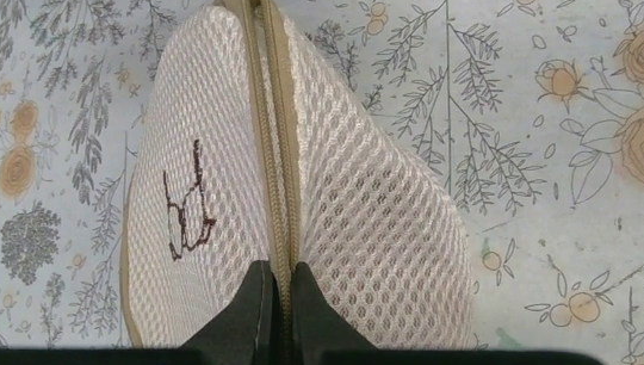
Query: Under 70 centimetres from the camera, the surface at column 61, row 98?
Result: Yes
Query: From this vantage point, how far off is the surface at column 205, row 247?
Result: Roughly 16.9 centimetres
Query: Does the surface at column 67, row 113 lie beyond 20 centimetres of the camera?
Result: Yes
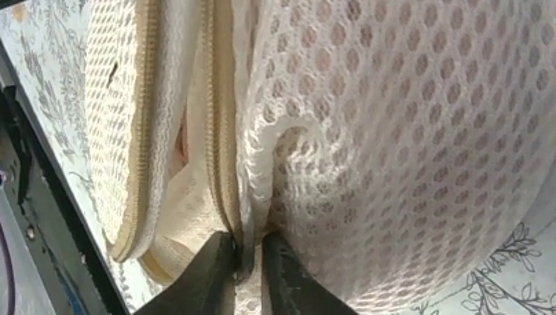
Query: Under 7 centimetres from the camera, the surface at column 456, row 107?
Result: No
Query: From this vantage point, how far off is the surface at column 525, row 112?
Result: Roughly 12.2 centimetres
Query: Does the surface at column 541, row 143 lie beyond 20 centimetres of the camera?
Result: No
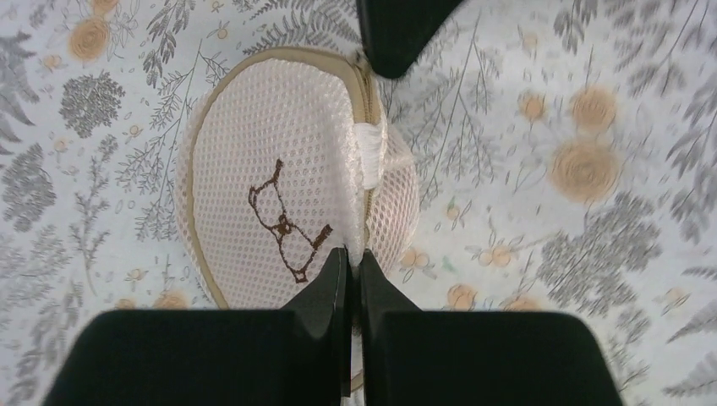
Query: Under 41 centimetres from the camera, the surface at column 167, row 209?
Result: Yes
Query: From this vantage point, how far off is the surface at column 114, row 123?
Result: Roughly 30.1 centimetres
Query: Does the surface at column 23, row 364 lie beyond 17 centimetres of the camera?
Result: Yes
